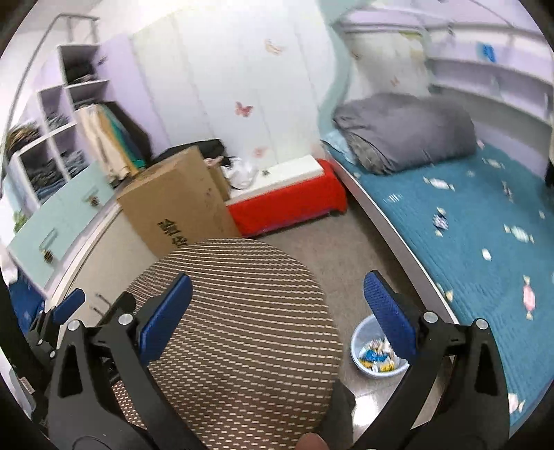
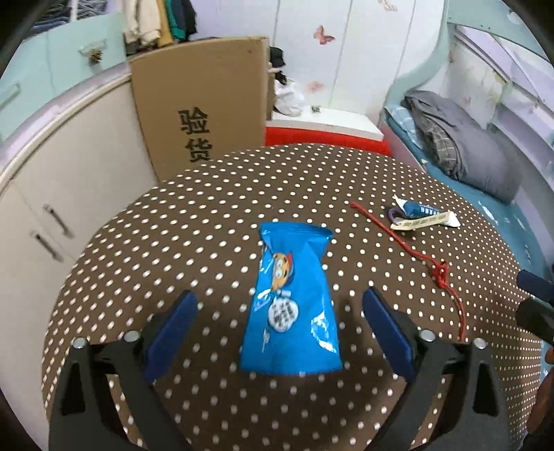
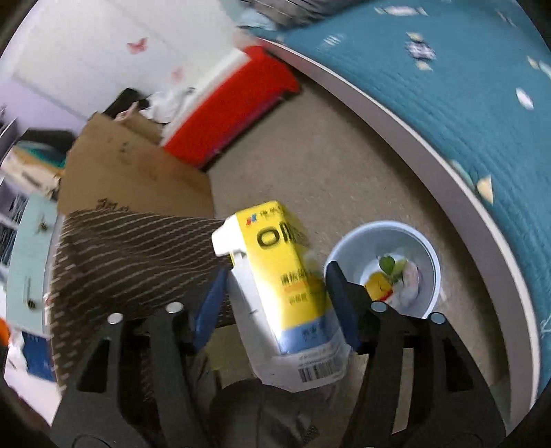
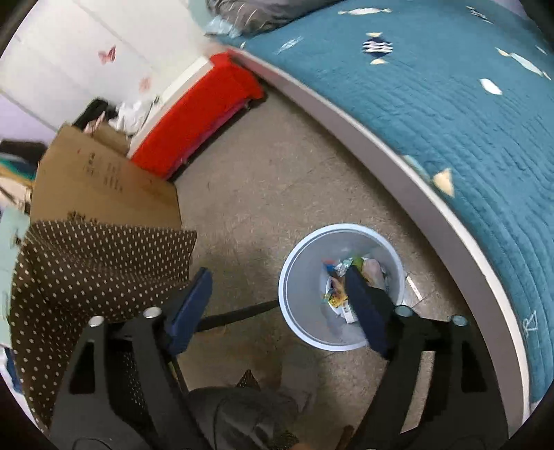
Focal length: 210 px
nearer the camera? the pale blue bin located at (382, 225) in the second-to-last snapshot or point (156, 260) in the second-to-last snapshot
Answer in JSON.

{"estimate": "point (156, 260) in the second-to-last snapshot"}

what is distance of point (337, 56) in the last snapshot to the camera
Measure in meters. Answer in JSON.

{"estimate_m": 0.347}

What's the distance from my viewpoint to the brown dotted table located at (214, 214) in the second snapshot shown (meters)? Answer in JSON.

{"estimate_m": 0.163}

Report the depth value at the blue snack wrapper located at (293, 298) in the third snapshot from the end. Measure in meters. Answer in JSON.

{"estimate_m": 0.115}

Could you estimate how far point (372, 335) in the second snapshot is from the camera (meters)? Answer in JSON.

{"estimate_m": 0.114}

